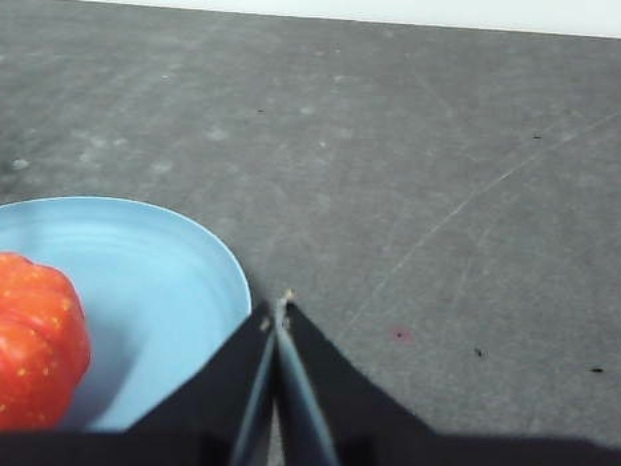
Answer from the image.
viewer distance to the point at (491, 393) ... 27.5 cm.
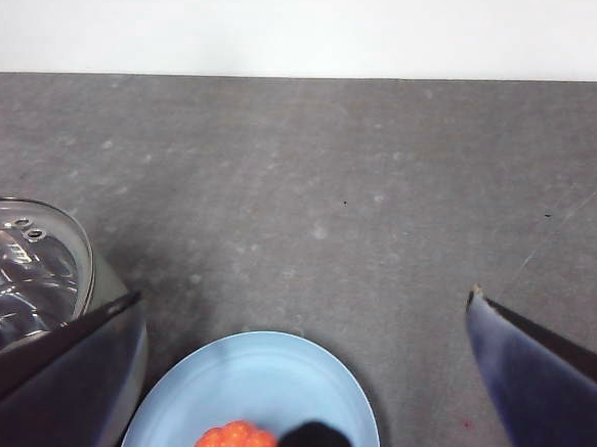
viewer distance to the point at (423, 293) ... 45.5 cm.
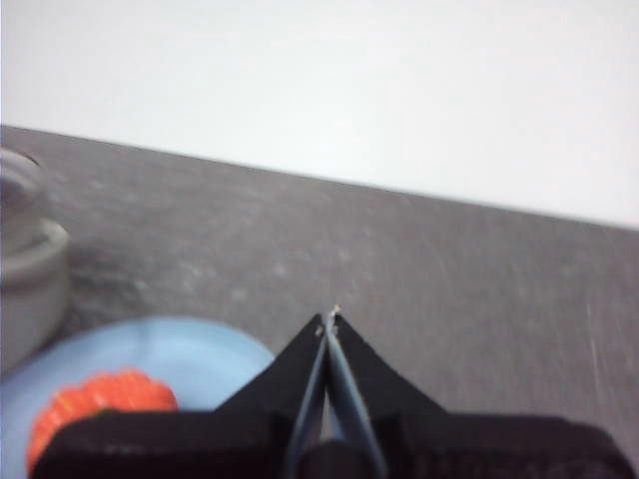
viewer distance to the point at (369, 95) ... 73.9 cm.
